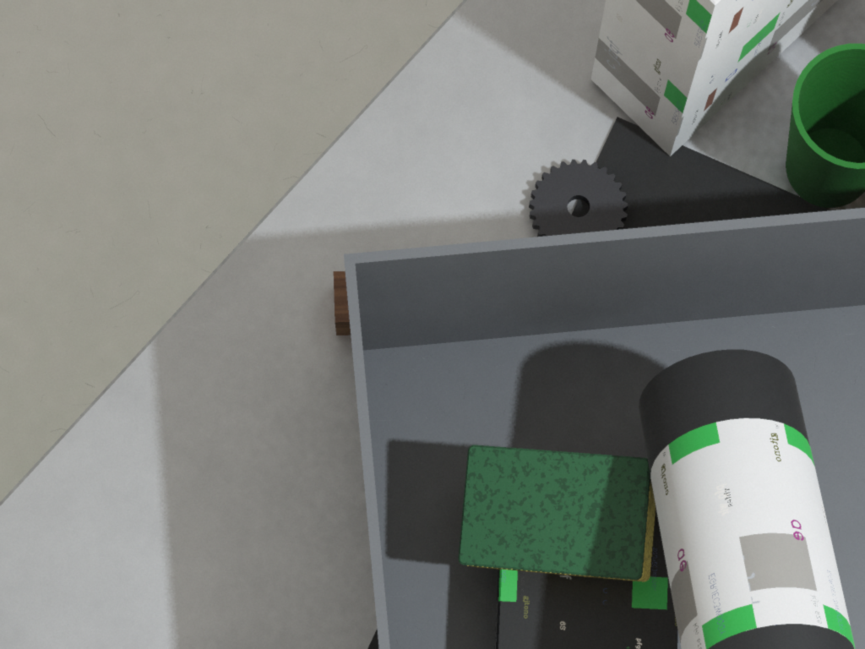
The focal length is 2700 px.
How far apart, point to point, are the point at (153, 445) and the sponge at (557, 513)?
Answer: 0.22 m
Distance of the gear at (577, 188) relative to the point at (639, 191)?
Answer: 0.03 m
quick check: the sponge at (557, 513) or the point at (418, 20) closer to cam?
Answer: The sponge at (557, 513)
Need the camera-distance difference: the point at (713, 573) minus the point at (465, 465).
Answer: -0.18 m
